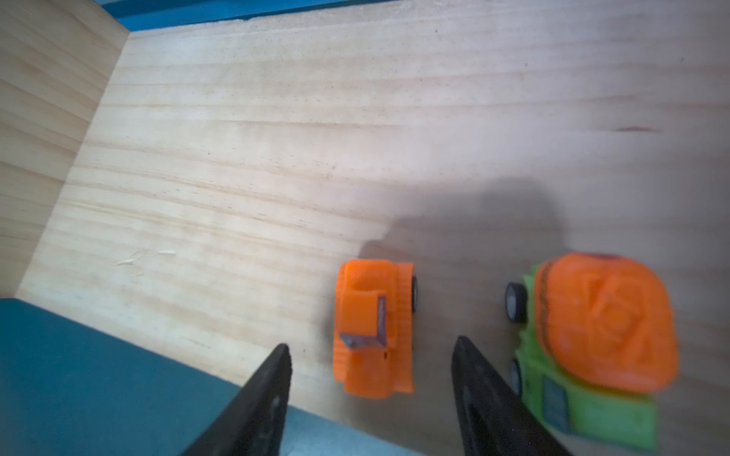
distant one of pixel (162, 430), pixel (220, 287): pixel (162, 430)
viewer distance to pixel (657, 248) (centimetres): 8.8
camera-to-pixel (472, 171) distance (centimetres): 11.1
pixel (667, 170) z-depth (centimetres): 9.3
pixel (137, 30) camera distance (centimetres): 20.8
distance pixel (253, 302) to pixel (472, 171) (centimetres): 11.7
